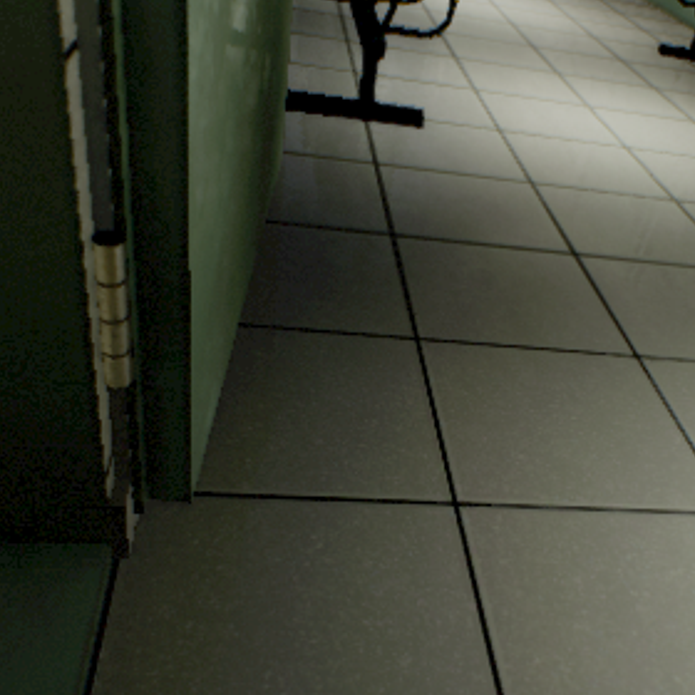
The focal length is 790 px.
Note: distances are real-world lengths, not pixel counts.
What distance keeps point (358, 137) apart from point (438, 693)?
2.07 meters

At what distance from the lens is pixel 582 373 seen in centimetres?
164

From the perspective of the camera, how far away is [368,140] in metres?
2.70

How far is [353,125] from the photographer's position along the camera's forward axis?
2.80 meters

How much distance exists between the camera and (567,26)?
4969mm

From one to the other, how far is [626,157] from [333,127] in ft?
3.56

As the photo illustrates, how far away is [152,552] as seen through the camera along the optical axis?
43.5 inches

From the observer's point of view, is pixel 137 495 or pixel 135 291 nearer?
pixel 135 291

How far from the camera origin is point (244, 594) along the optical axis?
3.47 ft

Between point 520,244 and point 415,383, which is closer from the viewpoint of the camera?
point 415,383

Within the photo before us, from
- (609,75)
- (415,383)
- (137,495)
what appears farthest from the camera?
(609,75)

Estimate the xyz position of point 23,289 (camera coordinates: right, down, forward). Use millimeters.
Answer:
(-330, -54, 867)

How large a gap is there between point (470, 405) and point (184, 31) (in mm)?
878

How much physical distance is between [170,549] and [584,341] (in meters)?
1.06

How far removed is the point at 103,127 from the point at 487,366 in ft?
3.20

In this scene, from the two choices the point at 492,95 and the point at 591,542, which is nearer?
the point at 591,542

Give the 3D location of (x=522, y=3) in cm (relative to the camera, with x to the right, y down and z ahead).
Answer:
(116, -218, 538)

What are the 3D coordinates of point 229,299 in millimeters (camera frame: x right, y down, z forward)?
(-193, -73, 1382)

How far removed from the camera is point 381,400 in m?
1.47

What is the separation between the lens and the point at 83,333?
0.90 meters

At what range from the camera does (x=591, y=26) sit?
16.8 feet

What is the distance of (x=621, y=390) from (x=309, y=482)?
727 mm

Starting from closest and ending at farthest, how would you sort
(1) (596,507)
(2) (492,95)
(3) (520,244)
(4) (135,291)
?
(4) (135,291)
(1) (596,507)
(3) (520,244)
(2) (492,95)
